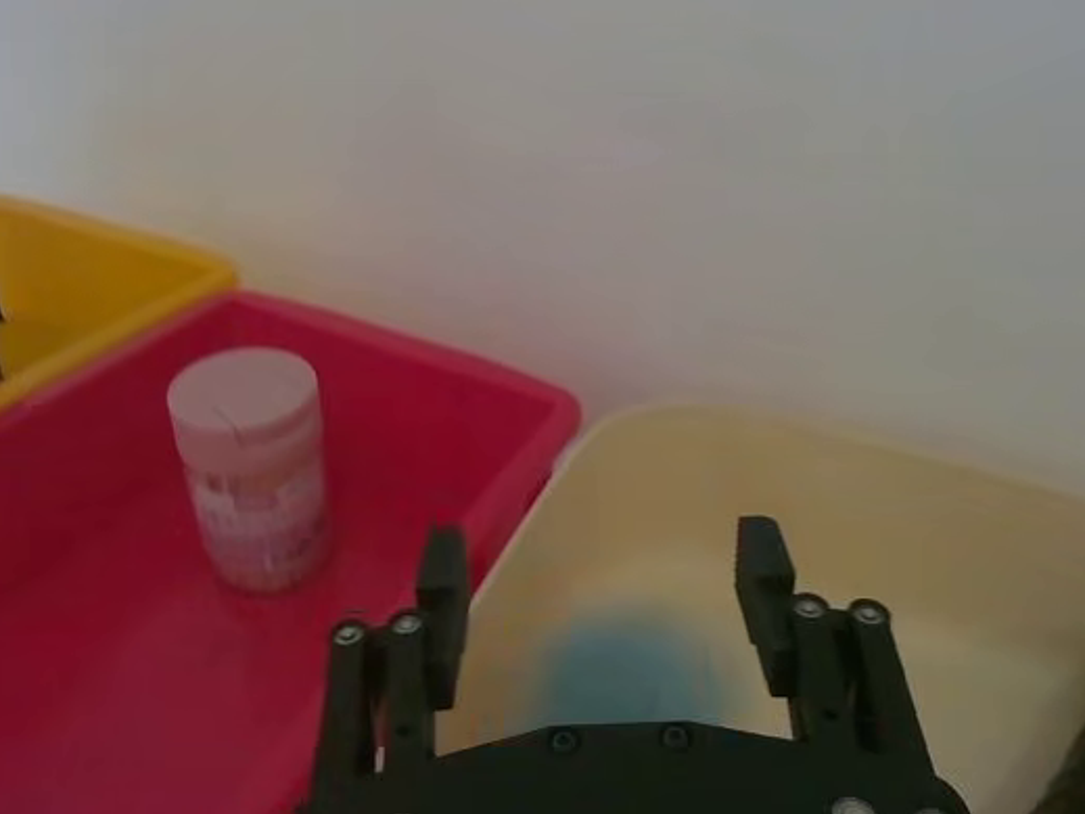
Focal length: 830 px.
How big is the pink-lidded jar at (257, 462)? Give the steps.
Real size ≈ 9.0 cm
Endpoints: (233, 349), (285, 586)
Size in pixels = √((285 - 233)² + (586 - 349)²) = 243 px
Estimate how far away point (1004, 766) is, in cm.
27.7
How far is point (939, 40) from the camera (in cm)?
26.4
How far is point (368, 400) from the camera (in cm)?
34.8
